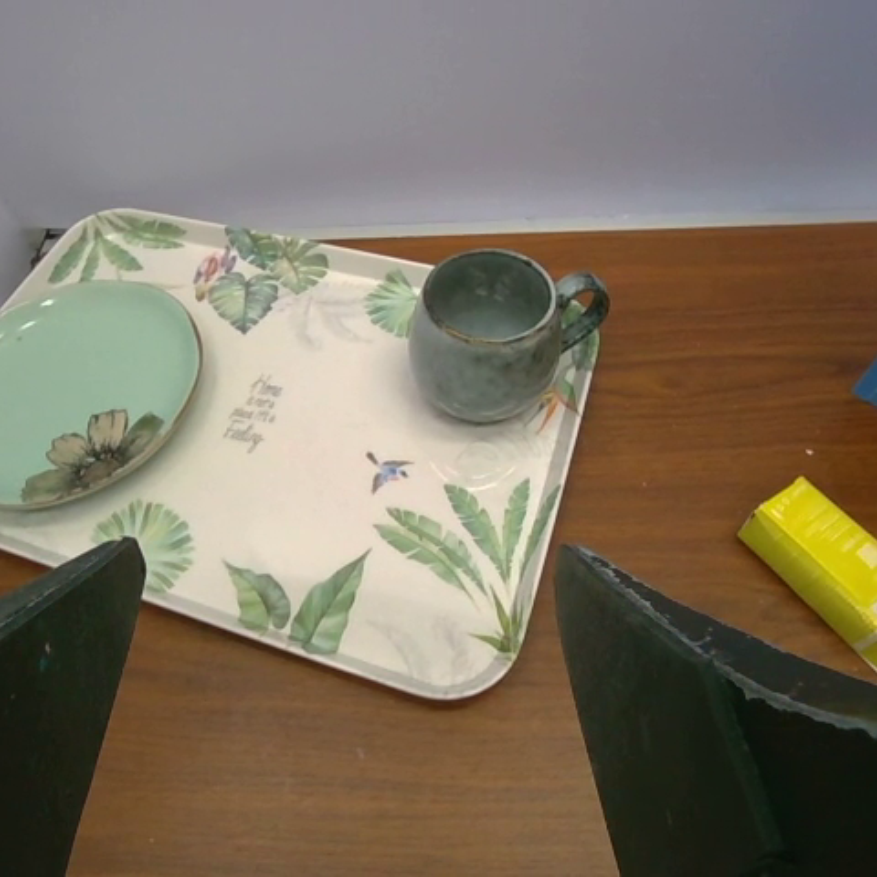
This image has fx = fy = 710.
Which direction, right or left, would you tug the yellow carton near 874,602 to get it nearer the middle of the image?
Left

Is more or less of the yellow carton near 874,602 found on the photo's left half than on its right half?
Less

